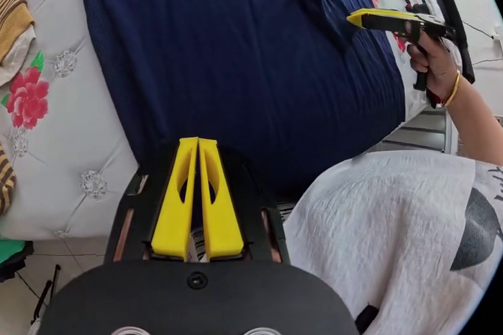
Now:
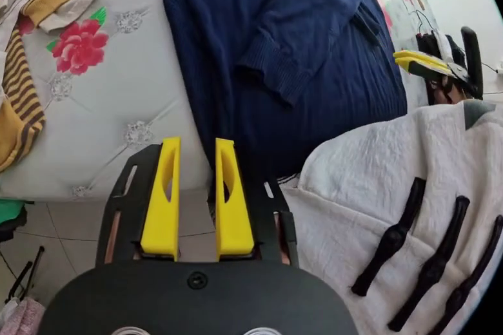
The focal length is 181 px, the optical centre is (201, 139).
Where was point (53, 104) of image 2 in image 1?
[17, 160]
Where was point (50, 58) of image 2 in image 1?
[6, 114]
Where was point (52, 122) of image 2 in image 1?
[21, 177]
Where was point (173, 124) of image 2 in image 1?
[122, 170]
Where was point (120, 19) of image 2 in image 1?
[56, 61]
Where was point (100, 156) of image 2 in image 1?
[66, 204]
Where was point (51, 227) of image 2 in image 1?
[62, 245]
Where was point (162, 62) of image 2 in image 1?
[101, 105]
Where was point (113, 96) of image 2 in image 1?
[64, 147]
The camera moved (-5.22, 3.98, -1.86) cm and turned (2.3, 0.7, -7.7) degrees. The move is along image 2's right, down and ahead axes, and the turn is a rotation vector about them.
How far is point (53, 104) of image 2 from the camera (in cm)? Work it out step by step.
Match in image 1: (17, 160)
Lens distortion: too large to triangulate
Depth by eye ~ 15.9 cm
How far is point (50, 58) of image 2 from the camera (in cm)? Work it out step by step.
Match in image 1: (6, 114)
Lens distortion: too large to triangulate
Depth by eye ~ 15.5 cm
